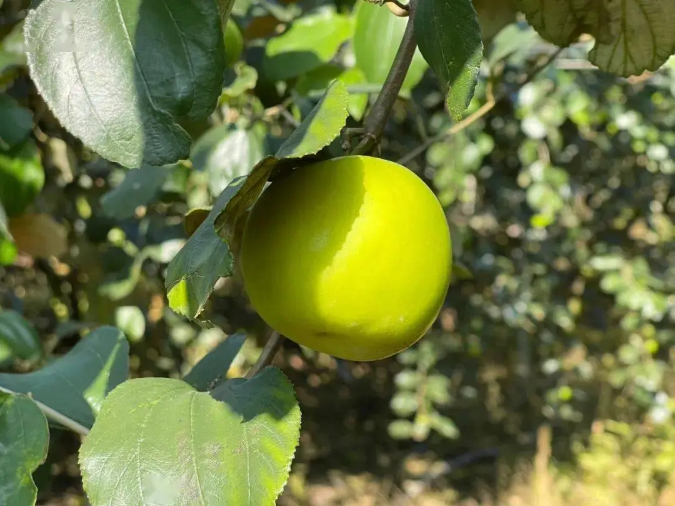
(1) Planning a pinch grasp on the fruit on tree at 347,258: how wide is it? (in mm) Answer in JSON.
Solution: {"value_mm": 50}
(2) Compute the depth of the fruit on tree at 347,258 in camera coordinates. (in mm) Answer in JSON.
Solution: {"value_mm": 241}
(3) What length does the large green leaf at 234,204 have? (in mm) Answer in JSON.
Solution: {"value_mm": 63}
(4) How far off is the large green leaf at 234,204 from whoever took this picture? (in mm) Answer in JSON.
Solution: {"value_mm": 221}
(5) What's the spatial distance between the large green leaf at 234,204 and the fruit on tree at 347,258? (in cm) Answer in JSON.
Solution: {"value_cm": 3.4}
